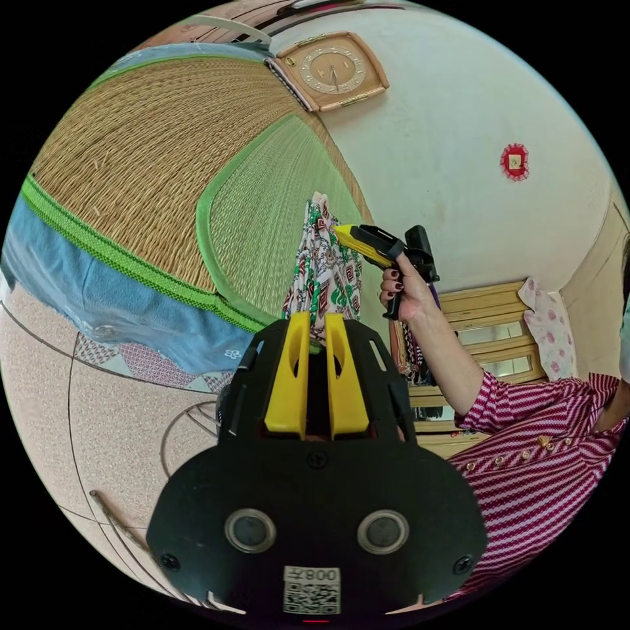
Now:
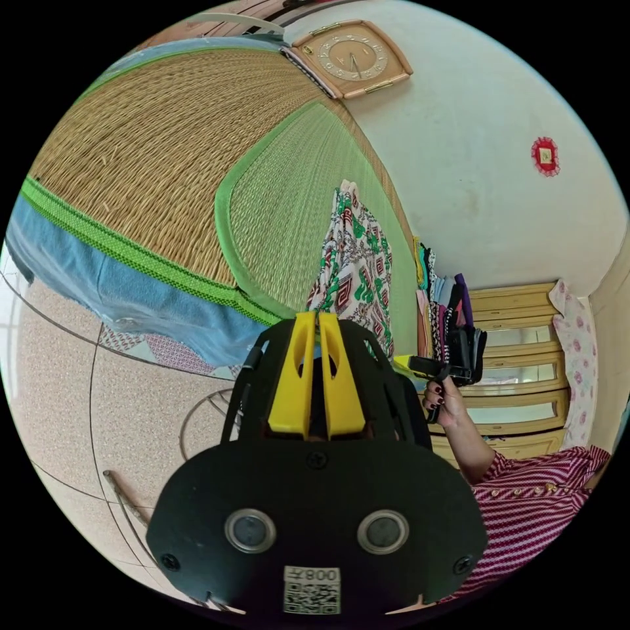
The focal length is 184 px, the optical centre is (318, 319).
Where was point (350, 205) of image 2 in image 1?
[321, 215]
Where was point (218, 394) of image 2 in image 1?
[195, 407]
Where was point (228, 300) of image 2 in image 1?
[209, 304]
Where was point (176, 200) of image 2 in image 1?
[161, 209]
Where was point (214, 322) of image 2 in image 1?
[194, 327]
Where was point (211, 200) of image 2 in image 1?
[193, 210]
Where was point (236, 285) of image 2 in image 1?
[216, 291]
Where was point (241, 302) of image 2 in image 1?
[221, 306]
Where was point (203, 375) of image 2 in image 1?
[179, 388]
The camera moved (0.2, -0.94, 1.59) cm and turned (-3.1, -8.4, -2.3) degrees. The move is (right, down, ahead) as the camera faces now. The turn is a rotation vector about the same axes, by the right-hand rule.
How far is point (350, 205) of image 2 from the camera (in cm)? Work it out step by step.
Match in image 1: (321, 215)
Lens distortion: too large to triangulate
Depth: about 37.0 cm
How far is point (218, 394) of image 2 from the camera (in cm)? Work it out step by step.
Match in image 1: (195, 407)
Lens distortion: too large to triangulate
Depth: about 71.0 cm
